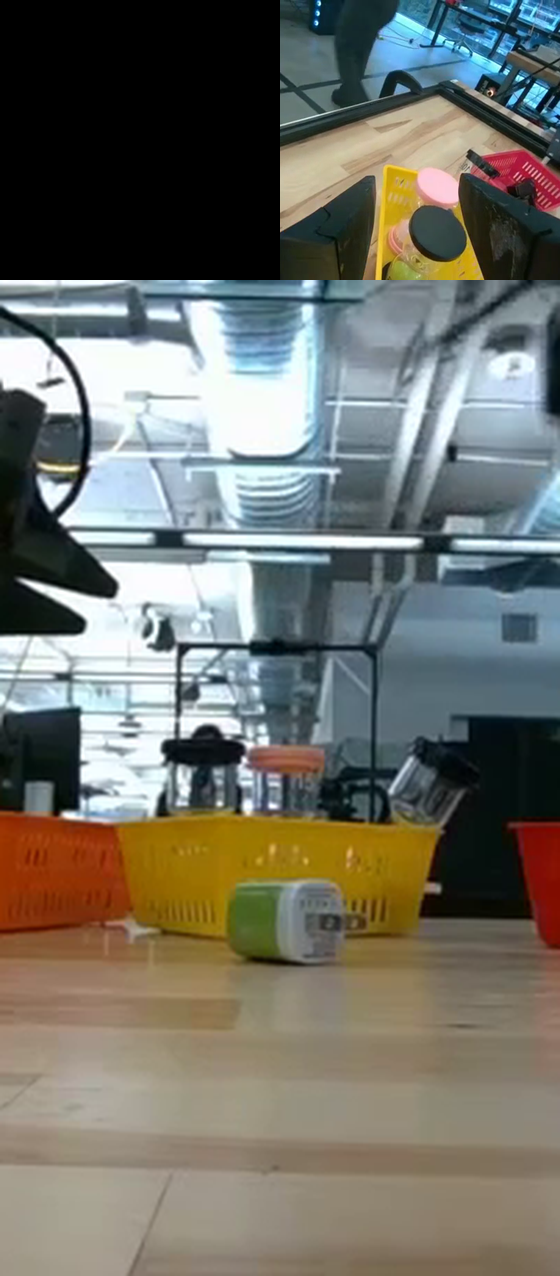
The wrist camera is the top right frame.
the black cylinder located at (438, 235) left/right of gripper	right
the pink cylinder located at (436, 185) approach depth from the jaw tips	11 centimetres
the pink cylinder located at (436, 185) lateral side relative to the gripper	right
